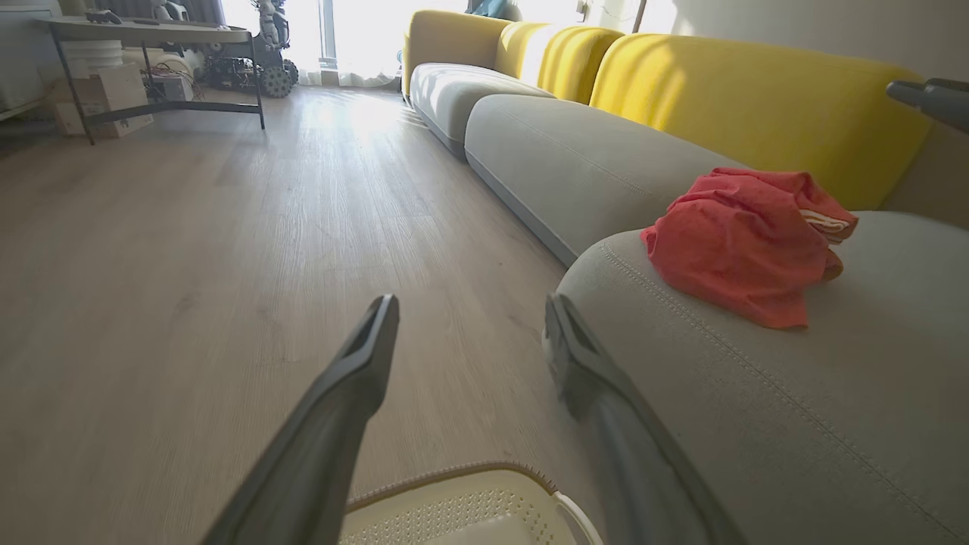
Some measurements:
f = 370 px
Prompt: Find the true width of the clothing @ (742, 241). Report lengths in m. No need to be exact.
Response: 0.22 m

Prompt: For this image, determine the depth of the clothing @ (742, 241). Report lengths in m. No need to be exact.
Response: 0.41 m

